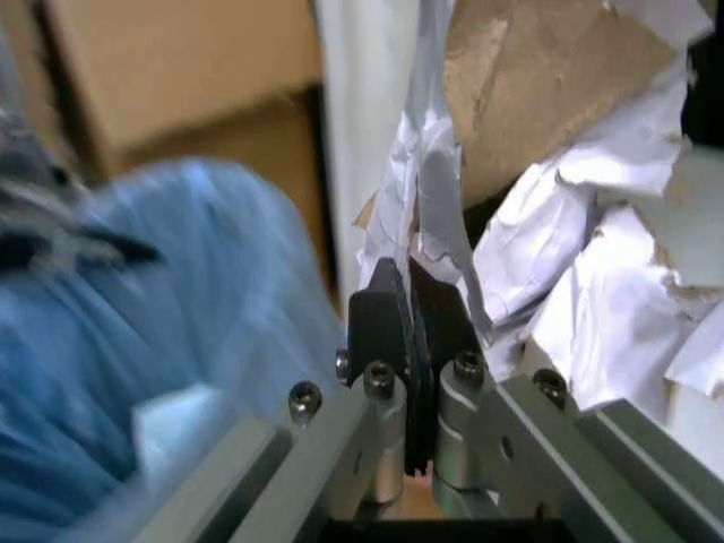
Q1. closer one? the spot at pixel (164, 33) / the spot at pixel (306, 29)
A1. spot at pixel (164, 33)

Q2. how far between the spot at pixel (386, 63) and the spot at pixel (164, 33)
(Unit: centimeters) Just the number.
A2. 27.8

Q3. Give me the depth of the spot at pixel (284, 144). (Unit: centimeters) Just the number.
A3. 63.7

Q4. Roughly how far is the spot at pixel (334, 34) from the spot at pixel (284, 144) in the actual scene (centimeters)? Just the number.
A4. 17.1

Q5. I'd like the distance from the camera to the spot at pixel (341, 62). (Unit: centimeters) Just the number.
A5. 52.9

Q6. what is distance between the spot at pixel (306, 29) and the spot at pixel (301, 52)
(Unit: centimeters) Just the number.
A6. 2.7

